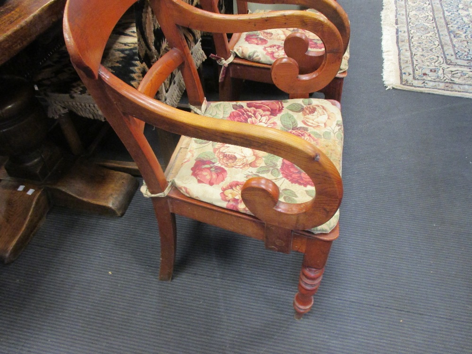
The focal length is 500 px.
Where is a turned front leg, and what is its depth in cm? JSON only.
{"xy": [310, 275], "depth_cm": 131.5}
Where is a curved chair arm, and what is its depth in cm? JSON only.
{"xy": [251, 139], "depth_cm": 105.2}
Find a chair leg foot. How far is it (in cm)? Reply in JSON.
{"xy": [166, 237], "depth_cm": 147.0}
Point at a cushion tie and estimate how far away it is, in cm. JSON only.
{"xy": [160, 194], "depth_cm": 128.9}
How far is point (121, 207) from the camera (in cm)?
180.3
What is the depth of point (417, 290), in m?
1.577
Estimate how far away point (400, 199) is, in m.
1.839
